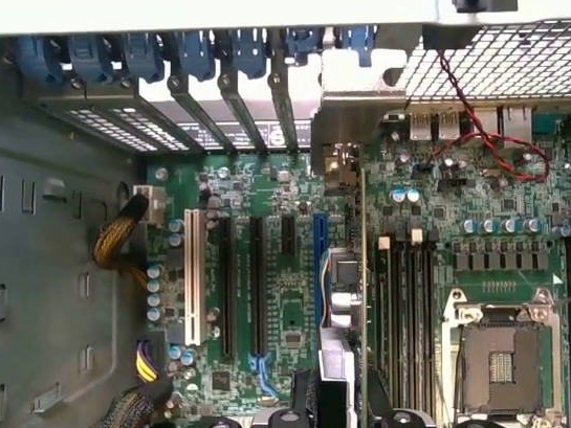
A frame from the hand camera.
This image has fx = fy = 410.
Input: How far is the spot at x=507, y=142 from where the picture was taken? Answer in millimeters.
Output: The spot at x=507, y=142 sits about 237 millimeters away.
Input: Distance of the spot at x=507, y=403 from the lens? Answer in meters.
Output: 0.253 meters or so.
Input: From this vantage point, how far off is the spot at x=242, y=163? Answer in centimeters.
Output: The depth is 28.0 centimeters.
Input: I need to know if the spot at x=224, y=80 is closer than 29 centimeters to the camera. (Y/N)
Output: Y
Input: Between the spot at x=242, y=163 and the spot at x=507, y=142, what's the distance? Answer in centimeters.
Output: Around 16.5 centimeters.
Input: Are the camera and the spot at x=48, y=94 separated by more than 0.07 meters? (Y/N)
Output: Y
